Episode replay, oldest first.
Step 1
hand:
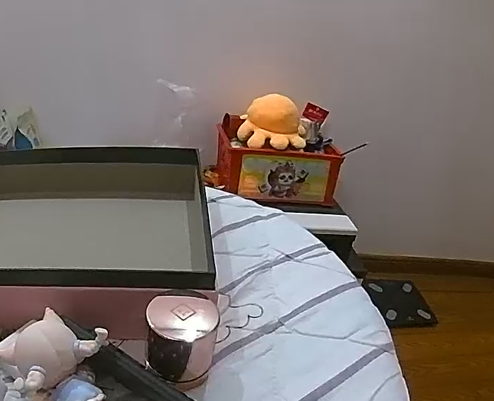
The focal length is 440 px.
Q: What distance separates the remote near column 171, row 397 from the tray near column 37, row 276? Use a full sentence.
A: The real-world distance between the remote near column 171, row 397 and the tray near column 37, row 276 is approximately 12.4 cm.
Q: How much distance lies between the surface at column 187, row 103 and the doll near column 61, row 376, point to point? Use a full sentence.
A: Taking depth into account, the surface at column 187, row 103 and the doll near column 61, row 376 are 100.5 cm apart.
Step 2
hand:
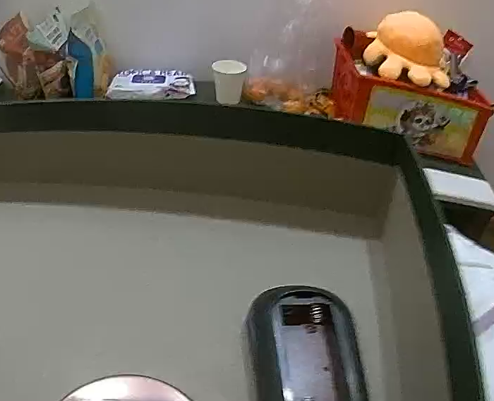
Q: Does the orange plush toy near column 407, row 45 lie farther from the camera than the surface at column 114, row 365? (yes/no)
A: Yes
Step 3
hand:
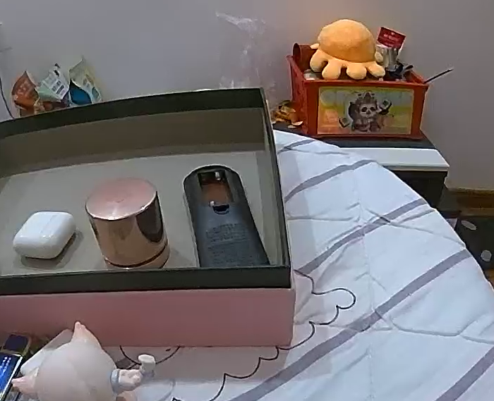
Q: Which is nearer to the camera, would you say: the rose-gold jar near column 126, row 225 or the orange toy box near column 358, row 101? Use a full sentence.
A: In the comparison between the rose-gold jar near column 126, row 225 and the orange toy box near column 358, row 101, the closer to the camera is the rose-gold jar.
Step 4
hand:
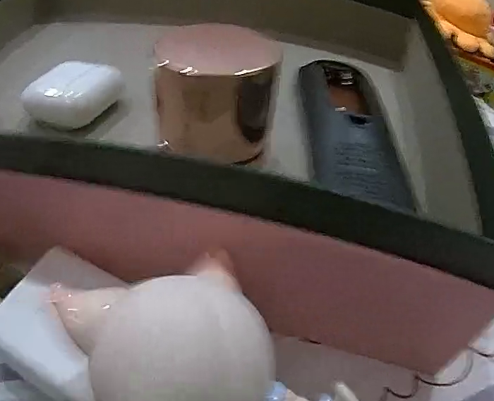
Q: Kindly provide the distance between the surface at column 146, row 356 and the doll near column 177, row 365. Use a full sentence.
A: The distance of the surface at column 146, row 356 from the doll near column 177, row 365 is about 0.7 cm.
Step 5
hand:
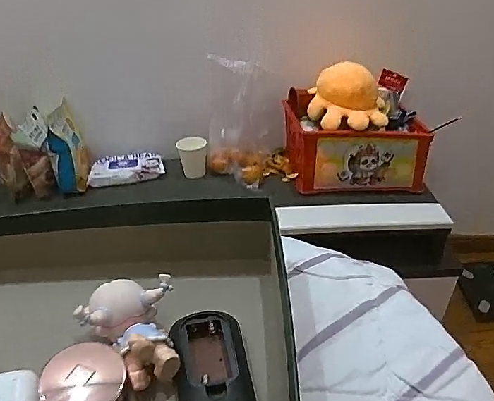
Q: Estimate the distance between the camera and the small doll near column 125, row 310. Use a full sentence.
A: In camera coordinates, the small doll near column 125, row 310 has a depth of 24.8 cm.
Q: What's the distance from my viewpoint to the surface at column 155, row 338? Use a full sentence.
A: The depth of the surface at column 155, row 338 is 23.4 cm.
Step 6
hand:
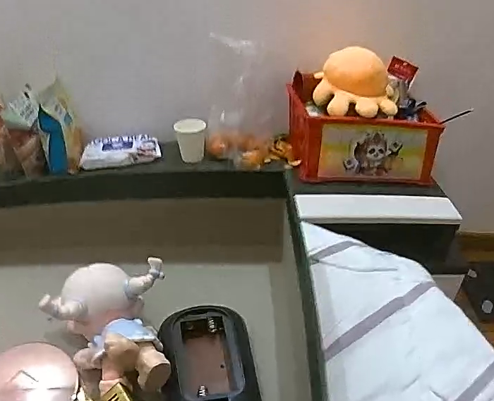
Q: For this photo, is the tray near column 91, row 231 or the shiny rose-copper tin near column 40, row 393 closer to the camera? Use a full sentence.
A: Between the shiny rose-copper tin near column 40, row 393 and the tray near column 91, row 231, the nearer to the camera turns out to be the shiny rose-copper tin.
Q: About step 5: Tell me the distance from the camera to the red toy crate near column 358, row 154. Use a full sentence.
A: The estimated depth of the red toy crate near column 358, row 154 from the camera is 98.9 cm.
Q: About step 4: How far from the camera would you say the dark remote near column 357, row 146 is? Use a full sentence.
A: The z-distance from the camera to the dark remote near column 357, row 146 is 18.3 cm.
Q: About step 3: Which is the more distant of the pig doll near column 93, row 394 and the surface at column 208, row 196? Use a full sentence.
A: Of the pig doll near column 93, row 394 and the surface at column 208, row 196, the more distant from the viewpoint is the surface at column 208, row 196.
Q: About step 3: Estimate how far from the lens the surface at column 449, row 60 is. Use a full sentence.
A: The camera sees the surface at column 449, row 60 at a depth of 122.5 cm.
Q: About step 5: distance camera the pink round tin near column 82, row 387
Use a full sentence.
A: Seen from the camera, the pink round tin near column 82, row 387 lies at a depth of 18.1 cm.
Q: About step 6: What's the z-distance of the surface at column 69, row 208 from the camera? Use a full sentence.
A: The distance between the camera and the surface at column 69, row 208 comes out to 26.3 cm.
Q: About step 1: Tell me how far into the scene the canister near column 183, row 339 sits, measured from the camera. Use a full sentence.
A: The image puts the canister near column 183, row 339 at a depth of 24.0 cm.
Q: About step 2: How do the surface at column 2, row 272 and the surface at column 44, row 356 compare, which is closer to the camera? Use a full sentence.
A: Of the surface at column 2, row 272 and the surface at column 44, row 356, the lower depth value goes to the surface at column 44, row 356.
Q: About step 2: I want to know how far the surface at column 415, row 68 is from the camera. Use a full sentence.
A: In camera coordinates, the surface at column 415, row 68 has a depth of 82.4 cm.
